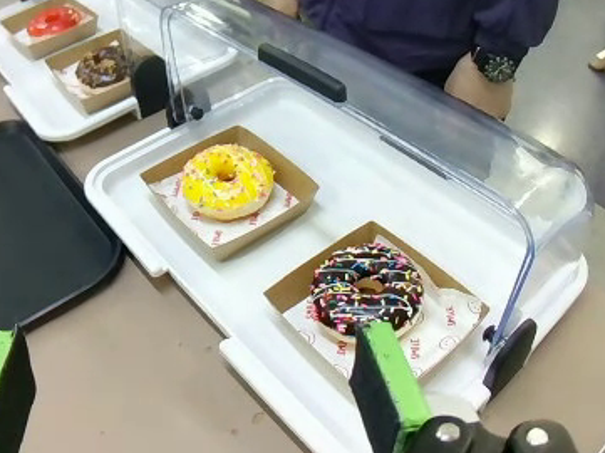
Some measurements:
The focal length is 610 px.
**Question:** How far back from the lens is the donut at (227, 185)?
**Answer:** 599 mm

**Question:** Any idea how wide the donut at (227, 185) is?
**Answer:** 91 mm

